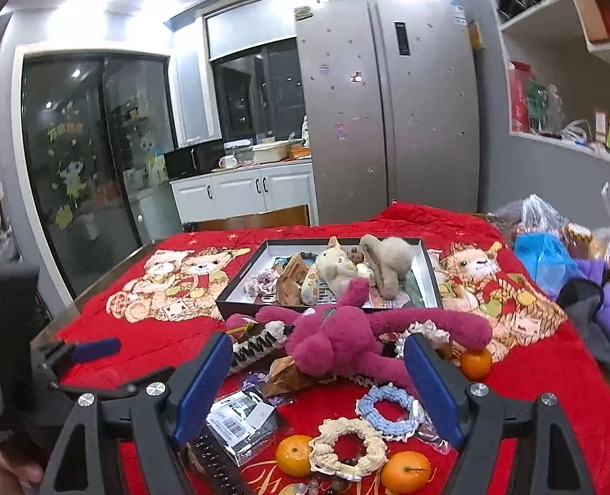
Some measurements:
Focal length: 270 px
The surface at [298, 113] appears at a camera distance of 206.4 centimeters.
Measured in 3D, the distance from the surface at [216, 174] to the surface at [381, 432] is 205.7 centimeters.
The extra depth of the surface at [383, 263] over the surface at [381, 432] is 19.2 centimeters.
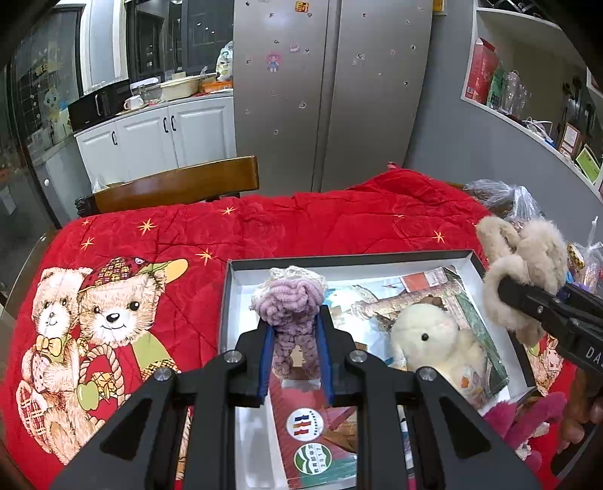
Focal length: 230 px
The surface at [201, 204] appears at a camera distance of 33.8 centimeters.
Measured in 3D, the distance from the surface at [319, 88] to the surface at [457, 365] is 106.0 centimeters.
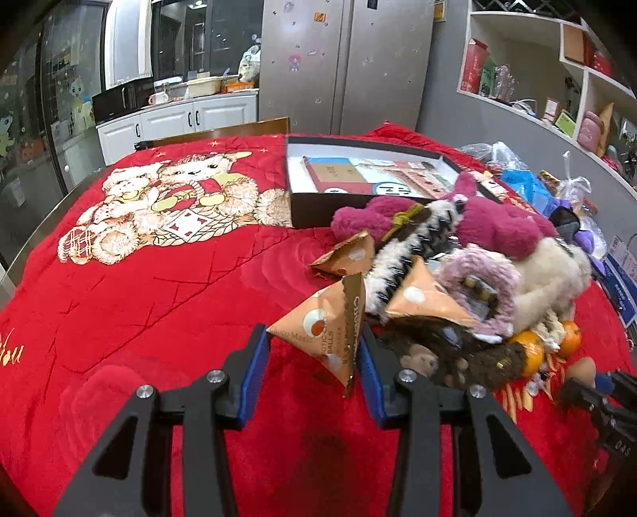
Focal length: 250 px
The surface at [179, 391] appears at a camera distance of 6.8 centimeters.
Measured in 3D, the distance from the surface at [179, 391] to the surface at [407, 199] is 23.4 centimeters.
